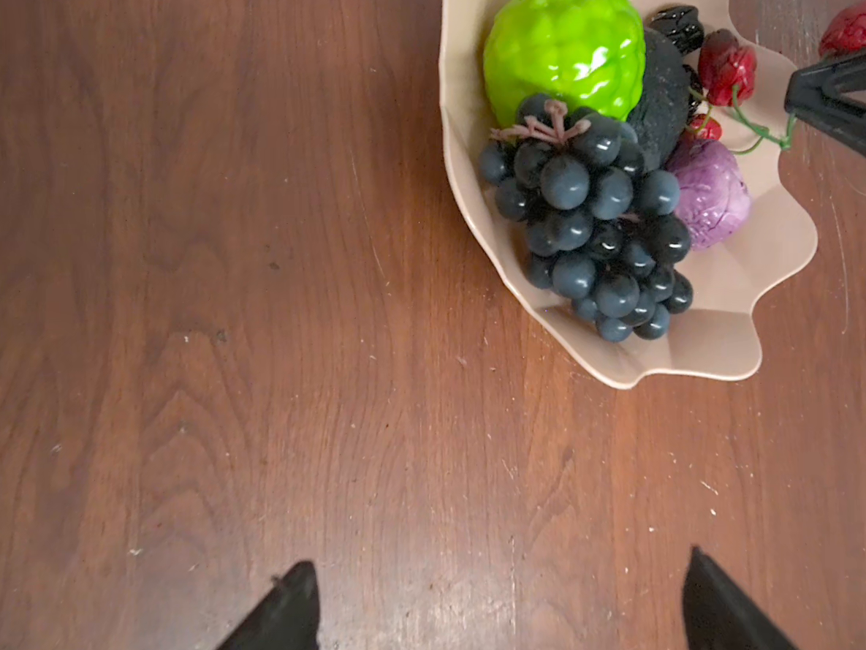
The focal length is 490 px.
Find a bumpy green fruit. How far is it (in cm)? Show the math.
Pixel: (563, 49)
Endpoints: (484, 54), (644, 45)
Size in the image = sqrt((644 - 484)**2 + (54 - 45)**2) = 160 px
Physical size ~ 7.1 cm
Distance = focal length * physical size / size in the image = 490 * 7.1 / 160 = 21.7 cm
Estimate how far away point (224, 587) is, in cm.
19.4
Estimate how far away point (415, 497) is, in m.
0.23
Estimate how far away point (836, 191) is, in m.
0.44
